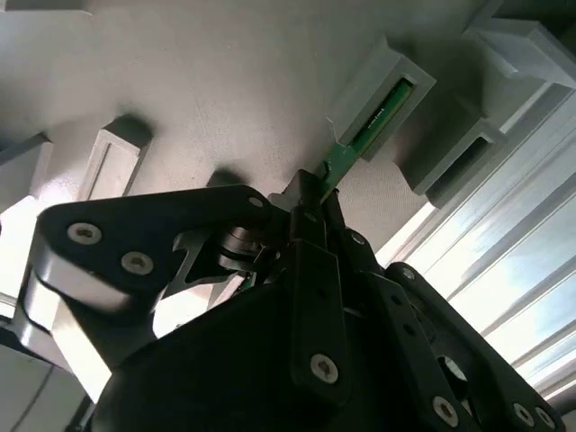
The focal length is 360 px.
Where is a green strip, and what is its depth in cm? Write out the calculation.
Position in the image: (343, 157)
Opposite edges: (322, 180), (406, 80)
Apparent span = √((406 - 322)² + (180 - 80)²) = 131 px
Real span ≈ 5.1 cm
Depth = focal length · real span / apparent span = 360 · 5.1 / 131 = 14.0 cm
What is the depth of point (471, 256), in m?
0.189
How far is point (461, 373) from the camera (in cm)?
9.9
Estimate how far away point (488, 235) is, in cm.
18.1
